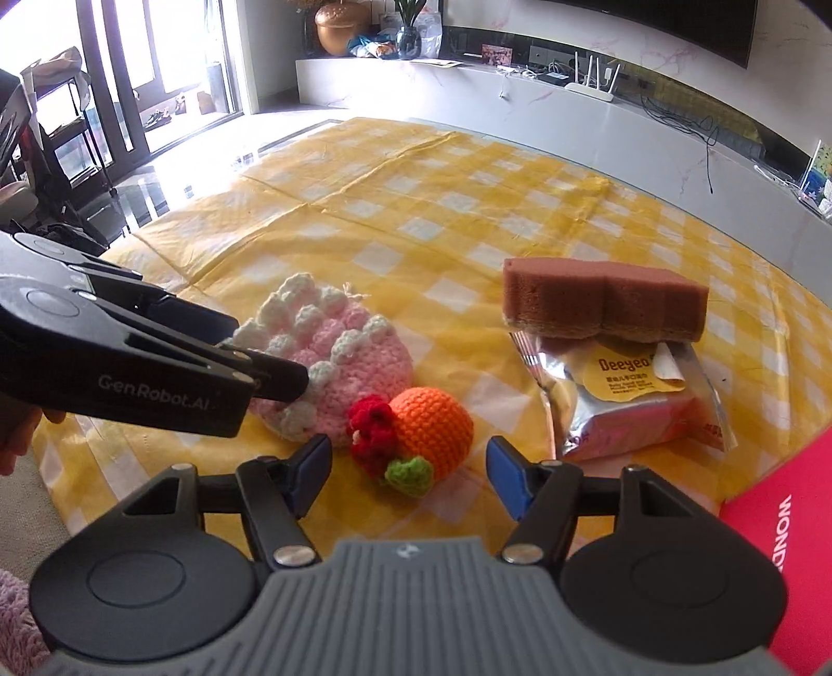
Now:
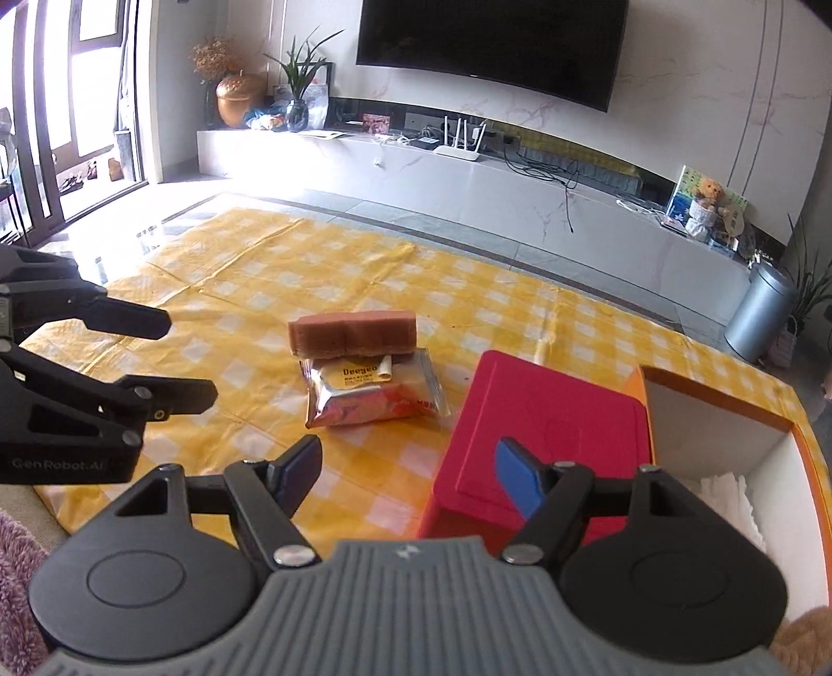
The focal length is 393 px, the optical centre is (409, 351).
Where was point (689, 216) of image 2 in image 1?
[823, 196]
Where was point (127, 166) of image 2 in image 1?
[218, 99]
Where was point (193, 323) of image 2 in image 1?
[315, 257]
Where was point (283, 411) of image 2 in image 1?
[490, 422]
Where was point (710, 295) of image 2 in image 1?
out of view
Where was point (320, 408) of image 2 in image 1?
[575, 433]
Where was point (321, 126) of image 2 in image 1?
[436, 55]
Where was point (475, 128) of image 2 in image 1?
[607, 67]
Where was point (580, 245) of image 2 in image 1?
[718, 208]
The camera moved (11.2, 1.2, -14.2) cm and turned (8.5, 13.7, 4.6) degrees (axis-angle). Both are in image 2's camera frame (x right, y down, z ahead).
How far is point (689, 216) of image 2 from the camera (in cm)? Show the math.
In image 1: (823, 196)
Lens distortion: too large to triangulate
Depth by eye ≈ 139.9 cm
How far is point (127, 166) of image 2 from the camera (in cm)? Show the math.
In image 1: (218, 99)
Lens distortion: too large to triangulate
Depth by eye ≈ 198.4 cm
